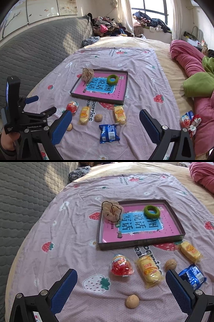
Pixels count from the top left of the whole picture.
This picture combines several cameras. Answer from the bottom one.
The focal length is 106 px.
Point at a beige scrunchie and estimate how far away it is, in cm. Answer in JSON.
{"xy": [111, 210], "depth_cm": 41.8}
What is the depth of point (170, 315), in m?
0.186
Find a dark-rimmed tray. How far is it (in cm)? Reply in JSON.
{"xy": [137, 243], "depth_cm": 33.5}
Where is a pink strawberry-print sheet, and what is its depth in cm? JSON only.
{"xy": [69, 228], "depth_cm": 42.2}
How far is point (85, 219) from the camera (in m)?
0.453
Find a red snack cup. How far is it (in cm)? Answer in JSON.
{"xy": [122, 266], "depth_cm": 25.0}
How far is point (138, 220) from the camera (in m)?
0.415
